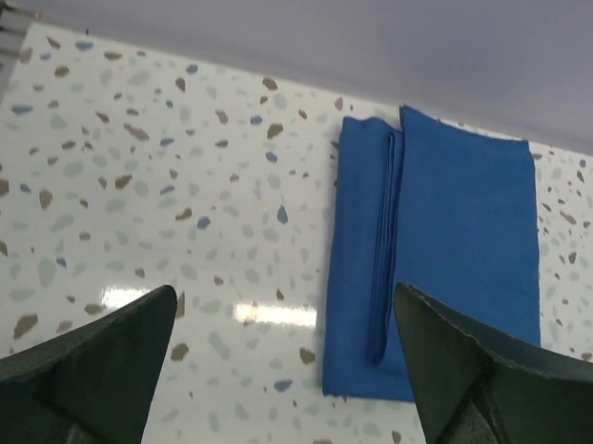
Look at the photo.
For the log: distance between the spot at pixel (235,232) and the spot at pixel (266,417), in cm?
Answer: 19.3 cm.
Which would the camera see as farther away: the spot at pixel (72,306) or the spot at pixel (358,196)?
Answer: The spot at pixel (358,196).
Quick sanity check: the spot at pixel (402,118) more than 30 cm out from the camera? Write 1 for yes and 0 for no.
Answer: 1
